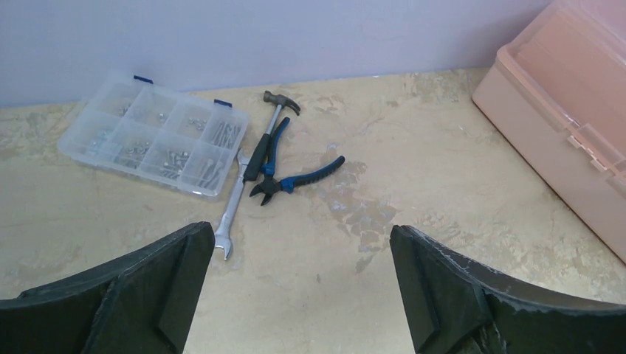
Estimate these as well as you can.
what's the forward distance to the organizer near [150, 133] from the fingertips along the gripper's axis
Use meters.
Roughly 0.244m ahead of the tips.
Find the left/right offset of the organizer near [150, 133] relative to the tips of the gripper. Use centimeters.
21.2cm to the left, approximately.
